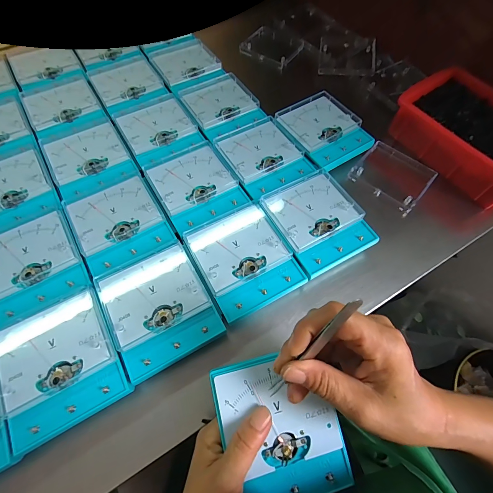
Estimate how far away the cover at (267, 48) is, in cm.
55.9
